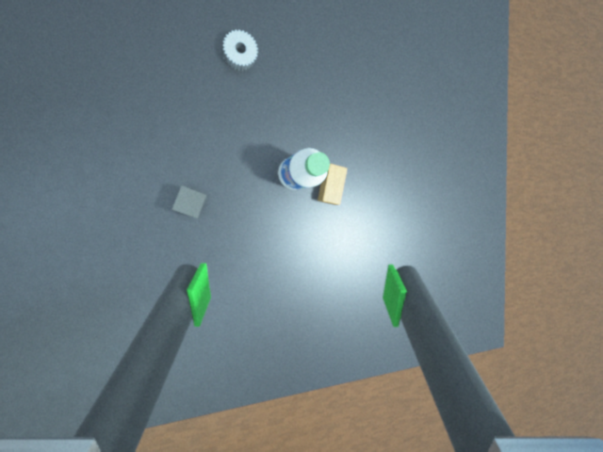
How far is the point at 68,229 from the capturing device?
1.323ft

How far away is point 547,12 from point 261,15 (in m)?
2.30

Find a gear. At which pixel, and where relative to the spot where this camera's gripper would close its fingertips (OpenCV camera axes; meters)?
[241,43], offset (-0.086, -0.287, 0.330)

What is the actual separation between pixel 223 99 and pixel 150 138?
0.12 m

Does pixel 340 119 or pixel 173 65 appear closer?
pixel 173 65

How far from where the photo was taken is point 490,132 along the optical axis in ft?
2.04

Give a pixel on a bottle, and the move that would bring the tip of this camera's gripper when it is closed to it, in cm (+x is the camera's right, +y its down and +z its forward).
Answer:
[303, 169], offset (0.5, -9.5, 28.8)

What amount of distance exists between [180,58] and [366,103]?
302mm

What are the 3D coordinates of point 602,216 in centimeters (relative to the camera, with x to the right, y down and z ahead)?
(208.4, -6.8, 211.9)

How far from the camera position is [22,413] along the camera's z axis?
398mm

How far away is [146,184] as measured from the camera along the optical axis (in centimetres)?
43.0

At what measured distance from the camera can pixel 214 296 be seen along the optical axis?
0.47 m

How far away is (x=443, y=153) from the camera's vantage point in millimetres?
587

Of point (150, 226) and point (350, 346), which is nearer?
point (150, 226)

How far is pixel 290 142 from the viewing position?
19.36 inches

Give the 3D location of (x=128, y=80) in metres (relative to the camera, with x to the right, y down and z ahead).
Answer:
(-0.235, -0.198, 0.416)

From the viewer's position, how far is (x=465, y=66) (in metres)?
0.59

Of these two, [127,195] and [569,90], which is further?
[569,90]

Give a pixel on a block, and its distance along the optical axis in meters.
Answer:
(188, 201), 0.416 meters

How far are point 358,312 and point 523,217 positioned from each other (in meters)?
1.85
